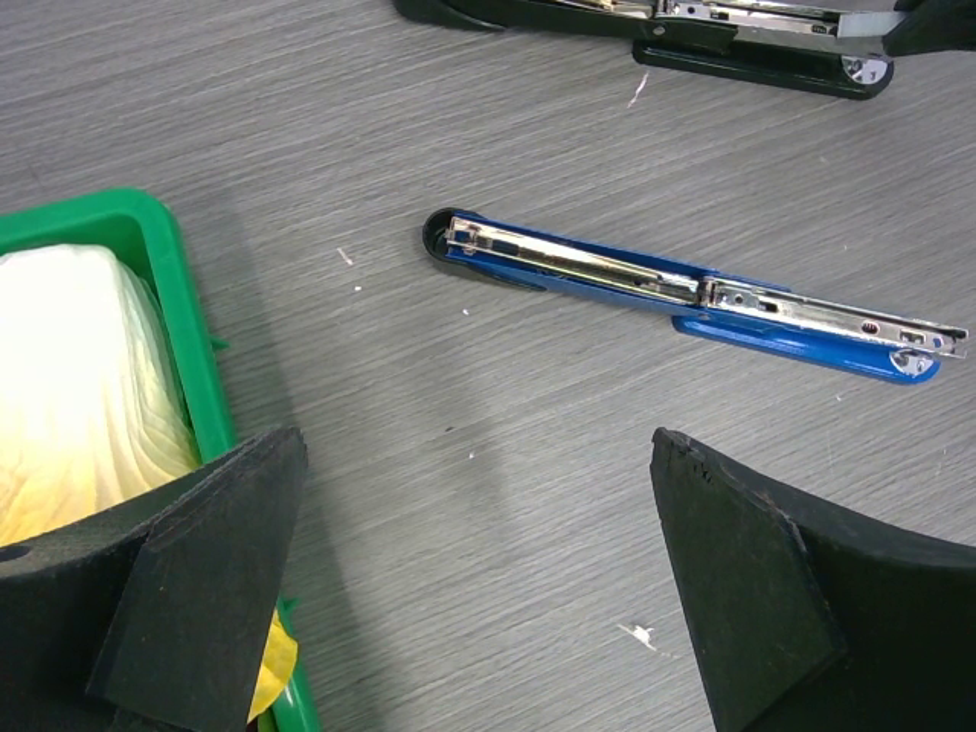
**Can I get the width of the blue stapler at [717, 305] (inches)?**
I'd estimate 1.4 in.

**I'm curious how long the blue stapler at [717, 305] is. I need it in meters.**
Around 0.278 m, longest side.

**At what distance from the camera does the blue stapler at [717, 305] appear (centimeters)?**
The camera is 29.7 cm from the blue stapler at [717, 305].

